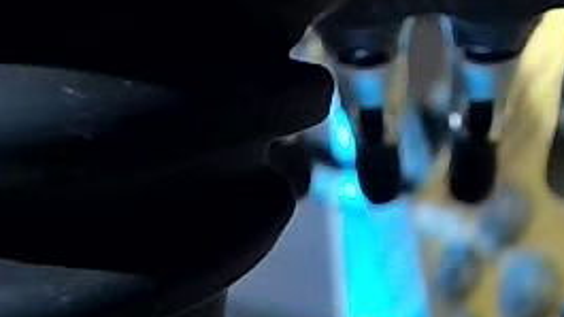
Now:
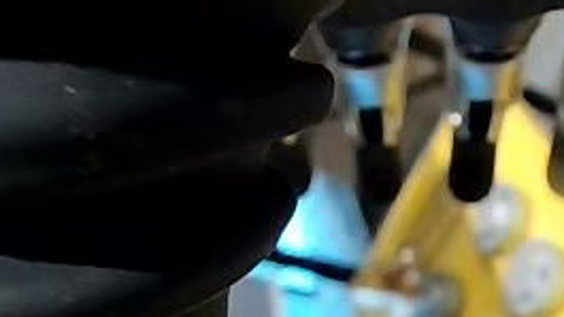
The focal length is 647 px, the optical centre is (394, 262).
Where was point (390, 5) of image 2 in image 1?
on the gripper
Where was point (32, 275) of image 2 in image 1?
on the gripper
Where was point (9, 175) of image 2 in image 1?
on the gripper
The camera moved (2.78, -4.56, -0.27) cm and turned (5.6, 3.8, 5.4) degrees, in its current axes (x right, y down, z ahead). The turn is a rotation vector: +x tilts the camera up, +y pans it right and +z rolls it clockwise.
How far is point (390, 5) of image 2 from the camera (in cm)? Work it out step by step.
Match in image 1: it moves with the camera, so can't triangulate
Estimated depth ≈ 9.5 cm
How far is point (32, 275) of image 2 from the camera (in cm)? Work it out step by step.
Match in image 1: it moves with the camera, so can't triangulate
Estimated depth ≈ 5.8 cm
